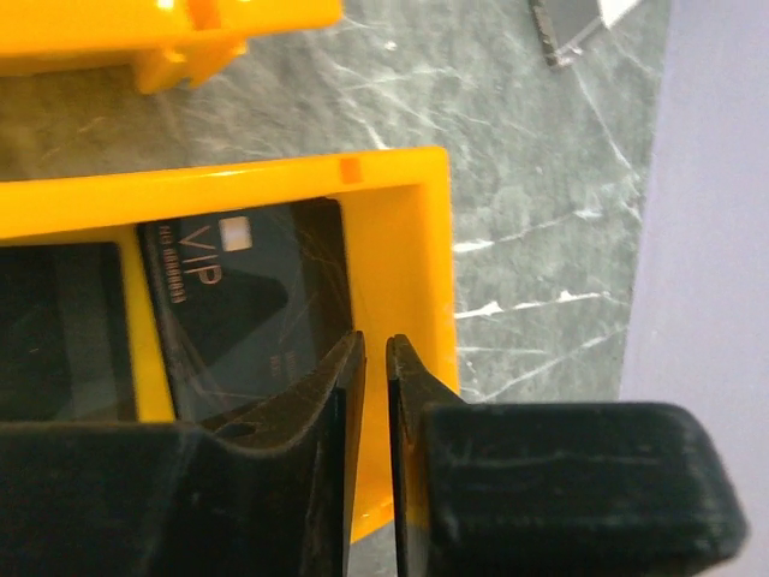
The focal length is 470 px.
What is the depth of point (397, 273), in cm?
16.5
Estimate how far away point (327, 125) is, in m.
0.203
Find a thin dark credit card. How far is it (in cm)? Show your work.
Pixel: (249, 287)
Endpoints: (157, 325), (349, 293)
Apparent size = sqrt((349 - 157)^2 + (325 - 293)^2) = 195 px
True size: about 7.0 cm
Distance = focal length * true size / apparent size = 470 * 7.0 / 195 = 16.9 cm
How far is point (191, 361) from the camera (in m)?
0.166
